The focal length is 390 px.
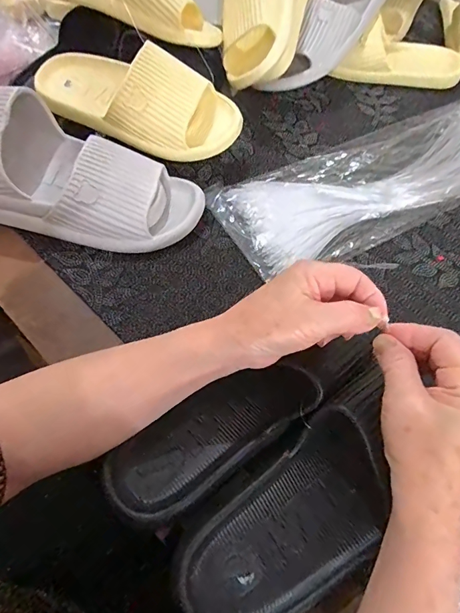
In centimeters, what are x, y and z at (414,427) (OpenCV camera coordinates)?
(11.1, 7.2, 23.3)

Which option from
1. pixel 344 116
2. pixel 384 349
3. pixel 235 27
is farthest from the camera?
pixel 344 116

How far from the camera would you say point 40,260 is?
417 mm

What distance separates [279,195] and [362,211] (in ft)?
0.329

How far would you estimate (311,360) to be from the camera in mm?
318

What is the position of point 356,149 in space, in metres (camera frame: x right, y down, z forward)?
(0.166, -0.207, 0.513)

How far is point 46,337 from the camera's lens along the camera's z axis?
0.376 m

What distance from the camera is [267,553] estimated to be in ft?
0.936

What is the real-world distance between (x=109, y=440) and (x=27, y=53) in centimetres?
59.1

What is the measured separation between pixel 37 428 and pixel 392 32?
0.761m

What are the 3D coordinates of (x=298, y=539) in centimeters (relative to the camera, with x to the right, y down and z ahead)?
(5.1, 17.3, 28.9)

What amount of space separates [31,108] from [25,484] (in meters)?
0.342

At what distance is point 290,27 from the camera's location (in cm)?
48.9

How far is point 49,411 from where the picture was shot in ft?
0.957

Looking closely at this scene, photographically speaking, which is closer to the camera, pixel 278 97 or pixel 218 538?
pixel 218 538

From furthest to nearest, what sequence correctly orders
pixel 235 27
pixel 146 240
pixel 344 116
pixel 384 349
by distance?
pixel 344 116 → pixel 235 27 → pixel 146 240 → pixel 384 349

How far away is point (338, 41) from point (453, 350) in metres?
0.494

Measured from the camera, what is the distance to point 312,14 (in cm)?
53.1

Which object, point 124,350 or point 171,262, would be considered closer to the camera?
point 124,350

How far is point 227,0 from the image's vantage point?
0.493 meters

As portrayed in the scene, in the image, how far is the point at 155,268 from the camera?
0.417 meters

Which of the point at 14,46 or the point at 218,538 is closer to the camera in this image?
the point at 218,538

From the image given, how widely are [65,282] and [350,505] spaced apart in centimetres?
33.1
